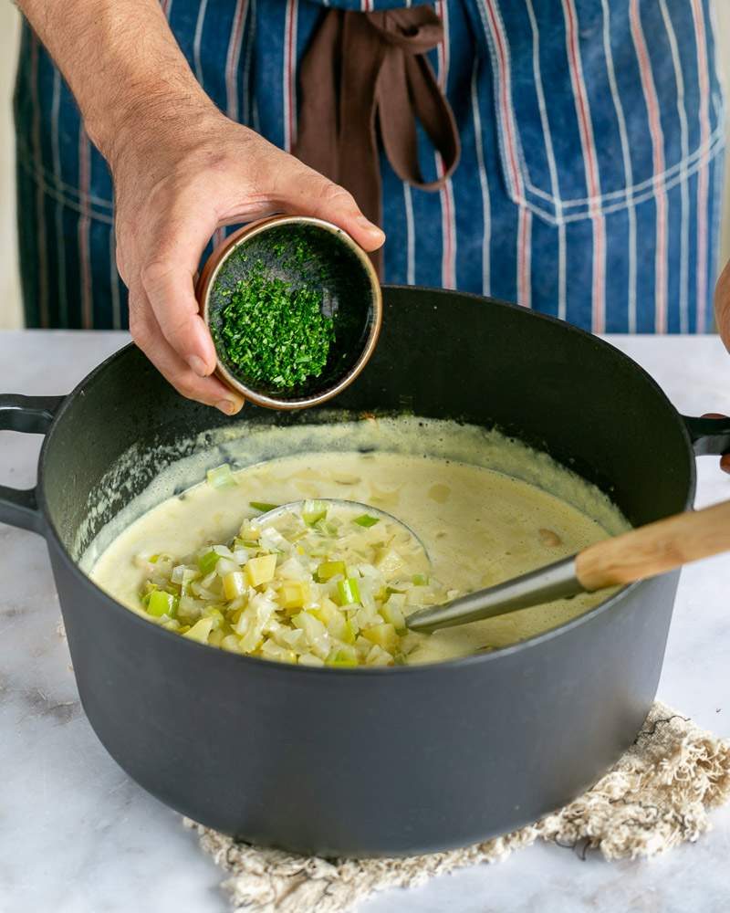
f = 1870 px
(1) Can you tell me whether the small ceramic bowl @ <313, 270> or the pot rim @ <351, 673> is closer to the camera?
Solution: The pot rim.
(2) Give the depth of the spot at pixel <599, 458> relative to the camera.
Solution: 961 millimetres.
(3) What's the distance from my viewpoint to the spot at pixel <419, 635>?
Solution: 855 millimetres.
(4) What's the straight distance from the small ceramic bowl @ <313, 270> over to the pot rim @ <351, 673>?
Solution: 266 millimetres.
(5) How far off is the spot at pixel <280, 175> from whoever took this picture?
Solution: 855 millimetres.
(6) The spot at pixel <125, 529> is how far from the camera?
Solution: 974 millimetres.
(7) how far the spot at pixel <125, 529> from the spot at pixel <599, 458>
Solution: 248 millimetres.
